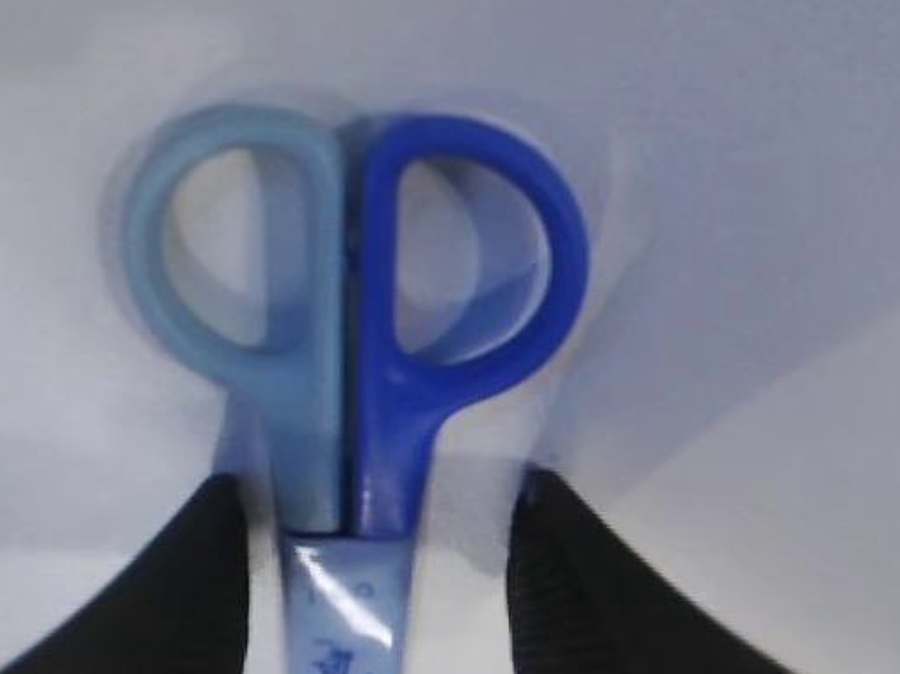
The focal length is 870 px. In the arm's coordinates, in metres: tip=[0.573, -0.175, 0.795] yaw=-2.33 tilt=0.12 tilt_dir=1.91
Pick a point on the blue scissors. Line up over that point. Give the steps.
Blue scissors: pixel (353, 369)
Where the gripper would land: (373, 498)
Error right in the image ~ -0.002 m
Error up in the image ~ 0.024 m
Image right, in the arm's axes = (cos(yaw), sin(yaw)) = (cos(-2.33), sin(-2.33)) = (-0.688, -0.725)
Image up, in the arm's axes = (-sin(yaw), cos(yaw)) = (0.725, -0.688)
Move = error right * image right + error up * image up = -0.002 * (-0.688, -0.725) + 0.024 * (0.725, -0.688) = (0.019, -0.015) m
New position = tip + move = (0.573, -0.175) + (0.019, -0.015) = (0.592, -0.190) m
Distance to move = sqrt(0.019**2 + (-0.015)**2) = 0.024 m
Lined up before the move (within 0.02 m)? 0.024 >= 0.02, so no
